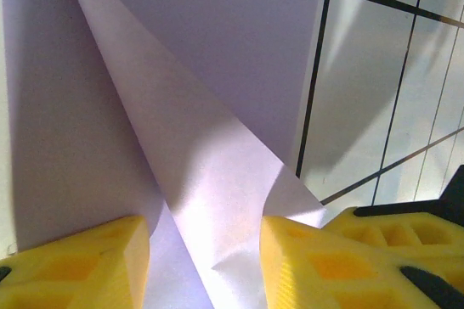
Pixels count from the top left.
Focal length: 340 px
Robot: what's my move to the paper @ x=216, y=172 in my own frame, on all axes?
0.4 centimeters to the right, 1.4 centimeters up, 0.9 centimeters forward
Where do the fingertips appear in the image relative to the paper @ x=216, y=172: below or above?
below
